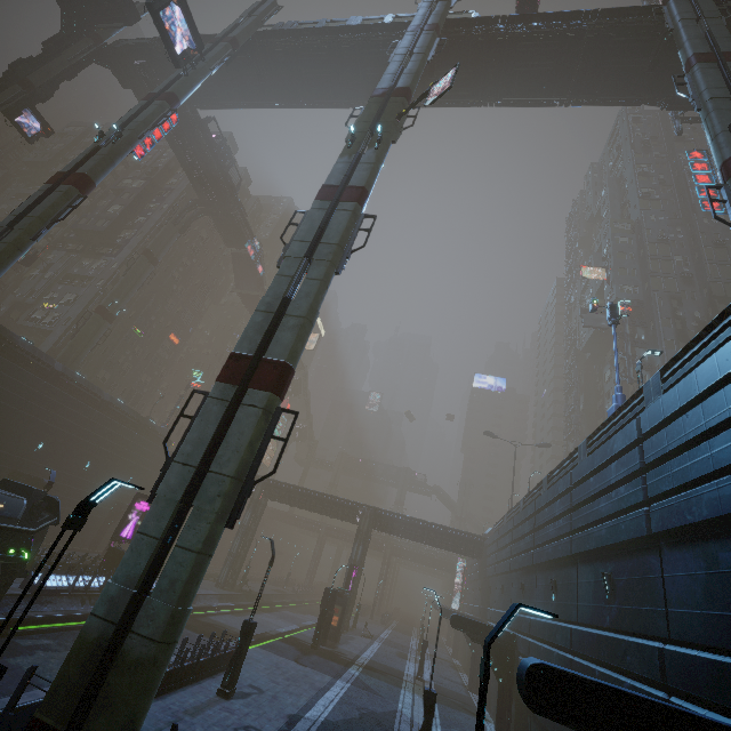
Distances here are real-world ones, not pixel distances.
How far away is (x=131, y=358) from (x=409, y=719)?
52.2 meters

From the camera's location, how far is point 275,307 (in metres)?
12.5

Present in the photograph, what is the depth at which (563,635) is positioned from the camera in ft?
46.5

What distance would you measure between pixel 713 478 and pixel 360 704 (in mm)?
19306

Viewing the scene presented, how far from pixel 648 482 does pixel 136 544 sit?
13653 millimetres

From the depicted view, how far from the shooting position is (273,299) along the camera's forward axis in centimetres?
1274

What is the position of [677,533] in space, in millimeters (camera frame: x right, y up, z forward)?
(7579, -4087, 8867)

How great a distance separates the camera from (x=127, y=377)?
5162cm

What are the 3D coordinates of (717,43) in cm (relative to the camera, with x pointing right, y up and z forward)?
(1729, 1578, 1794)

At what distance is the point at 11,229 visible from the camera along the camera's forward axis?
1745 cm

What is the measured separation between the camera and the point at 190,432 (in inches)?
409

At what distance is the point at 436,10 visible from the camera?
25.5m

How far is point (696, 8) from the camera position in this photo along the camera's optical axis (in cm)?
2045

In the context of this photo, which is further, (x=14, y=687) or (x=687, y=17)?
(x=687, y=17)

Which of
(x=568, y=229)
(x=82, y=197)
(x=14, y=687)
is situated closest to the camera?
(x=14, y=687)

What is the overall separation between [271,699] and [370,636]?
91.9 feet

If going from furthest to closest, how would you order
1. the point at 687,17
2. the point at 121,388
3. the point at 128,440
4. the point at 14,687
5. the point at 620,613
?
the point at 121,388 > the point at 128,440 > the point at 687,17 > the point at 14,687 > the point at 620,613

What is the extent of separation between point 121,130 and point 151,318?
35.4m

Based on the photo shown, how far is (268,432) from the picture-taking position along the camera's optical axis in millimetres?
10422

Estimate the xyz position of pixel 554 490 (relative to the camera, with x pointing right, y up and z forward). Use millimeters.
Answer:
(9487, -6277, 18344)

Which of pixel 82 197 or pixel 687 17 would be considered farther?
pixel 687 17

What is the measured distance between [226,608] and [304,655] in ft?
48.2

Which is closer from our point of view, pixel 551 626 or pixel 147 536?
pixel 147 536
